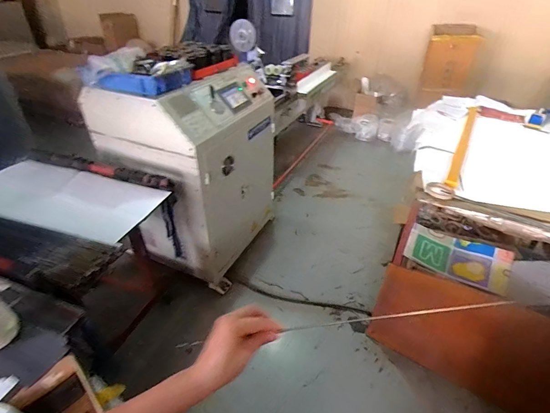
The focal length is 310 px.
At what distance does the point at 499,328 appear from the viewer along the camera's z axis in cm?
152.1

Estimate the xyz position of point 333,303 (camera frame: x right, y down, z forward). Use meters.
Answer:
(0.354, 0.581, 1.888)

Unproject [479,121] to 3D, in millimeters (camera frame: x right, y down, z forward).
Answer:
(1111, -461, 1707)

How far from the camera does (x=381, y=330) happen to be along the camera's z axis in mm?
1729

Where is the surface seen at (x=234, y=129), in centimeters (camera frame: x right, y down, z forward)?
(-19.9, -37.7, 153.5)

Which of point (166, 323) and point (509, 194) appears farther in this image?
point (166, 323)

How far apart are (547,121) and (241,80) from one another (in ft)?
5.332

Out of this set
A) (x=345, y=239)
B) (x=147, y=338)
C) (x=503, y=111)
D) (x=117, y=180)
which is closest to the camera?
(x=117, y=180)

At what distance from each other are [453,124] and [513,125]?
308mm

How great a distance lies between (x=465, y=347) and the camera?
158.7 centimetres

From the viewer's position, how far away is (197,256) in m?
1.700

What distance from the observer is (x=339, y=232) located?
238.4cm

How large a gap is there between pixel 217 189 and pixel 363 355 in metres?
1.126

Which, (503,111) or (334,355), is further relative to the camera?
(503,111)

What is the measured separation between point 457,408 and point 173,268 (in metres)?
1.501

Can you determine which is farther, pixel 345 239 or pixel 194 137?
pixel 345 239

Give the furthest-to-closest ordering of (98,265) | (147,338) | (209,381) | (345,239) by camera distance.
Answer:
(345,239), (147,338), (98,265), (209,381)

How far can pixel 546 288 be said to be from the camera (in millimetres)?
1441

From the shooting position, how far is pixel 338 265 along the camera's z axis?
2.124 meters

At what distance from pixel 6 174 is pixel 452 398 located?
2132 mm

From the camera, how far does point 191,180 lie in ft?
4.554

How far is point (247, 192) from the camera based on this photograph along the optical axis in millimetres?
1880

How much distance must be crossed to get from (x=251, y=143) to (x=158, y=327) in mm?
1094
